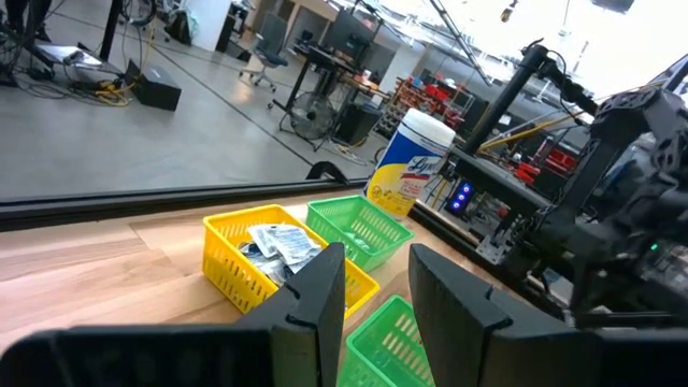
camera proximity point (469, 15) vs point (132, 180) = point (132, 180)
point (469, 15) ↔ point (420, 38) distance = 0.64 m
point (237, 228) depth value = 0.38 m
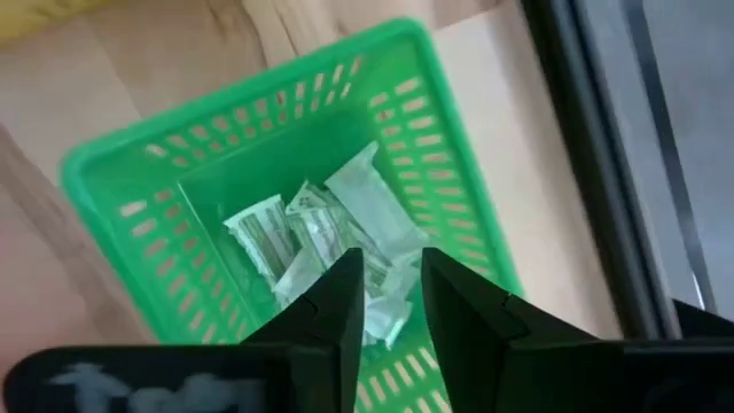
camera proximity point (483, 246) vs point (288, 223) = point (483, 246)
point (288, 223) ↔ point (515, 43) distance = 0.15 m
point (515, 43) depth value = 0.19 m
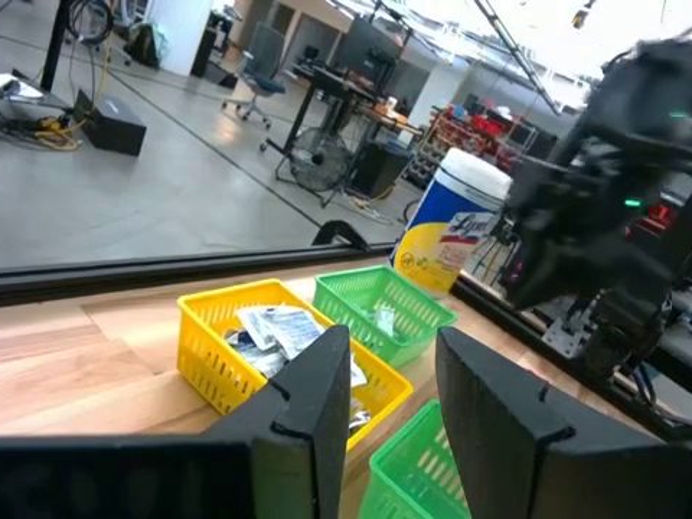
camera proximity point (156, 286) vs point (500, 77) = point (156, 286)
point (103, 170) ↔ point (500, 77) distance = 3.54 m
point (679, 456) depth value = 0.04 m
